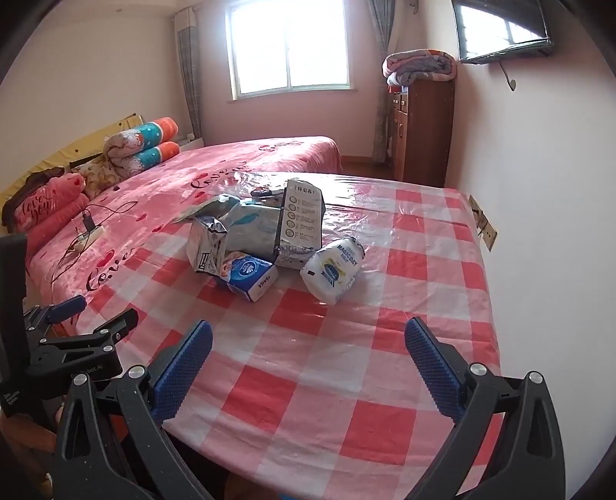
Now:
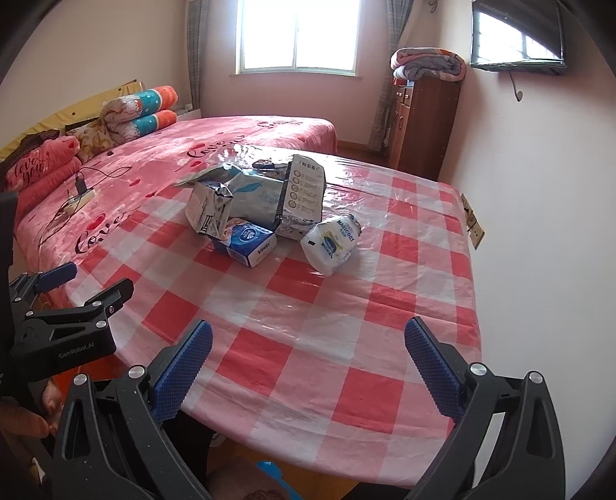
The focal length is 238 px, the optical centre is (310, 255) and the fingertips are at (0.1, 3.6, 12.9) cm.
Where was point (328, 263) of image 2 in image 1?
[330, 293]
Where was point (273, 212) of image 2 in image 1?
[272, 243]
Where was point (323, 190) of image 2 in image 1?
[322, 214]
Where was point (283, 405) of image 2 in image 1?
[289, 442]
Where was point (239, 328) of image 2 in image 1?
[243, 365]
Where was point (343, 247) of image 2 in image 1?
[346, 273]
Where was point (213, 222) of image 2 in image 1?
[210, 259]
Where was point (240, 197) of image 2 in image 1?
[237, 229]
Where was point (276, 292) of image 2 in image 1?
[279, 326]
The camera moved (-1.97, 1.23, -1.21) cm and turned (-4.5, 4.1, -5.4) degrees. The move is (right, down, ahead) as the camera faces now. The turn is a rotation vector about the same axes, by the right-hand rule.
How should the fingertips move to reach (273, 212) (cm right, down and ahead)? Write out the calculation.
In image 1: (272, 243)
Lens distortion: small
With the camera's turn undone = (272, 243) rotated by (4.5, -4.1, 5.4) degrees = (256, 219)
Disparity in x = 256 − 273 = -17 px
Pixels from centre = 256 − 310 = -54 px
Depth = (focal length × move right − pixels from centre × move ahead) / disparity = (238 × (-1.97) − (-54) × (-1.21)) / (-17) = (-468.86 − 65.34) / (-17) = -534.2 / (-17) = 31.4 cm
Right of the camera = (x − centre x) × depth / focal length = (273 − 310) × 31.4 / 238 = -4.9 cm
Down from the camera = (y − centre y) × depth / focal length = (212 − 255) × 31.4 / 238 = -5.7 cm
Offset = (right, down, depth) − fingertips = (-4.9, -5.7, 31.4) − (0.1, 3.6, 12.9) = (-5.0, -9.3, 18.5) cm
Between the fingers? no
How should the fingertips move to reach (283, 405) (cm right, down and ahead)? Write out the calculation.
In image 1: (289, 442)
Lens distortion: too large to triangulate
Depth ≈ 17.7 cm
Right of the camera ≈ -2.4 cm
Down from the camera ≈ 13.3 cm
Offset = (right, down, depth) − fingertips = (-2.4, 13.3, 17.7) − (0.1, 3.6, 12.9) = (-2.5, 9.7, 4.8) cm
Between the fingers? no
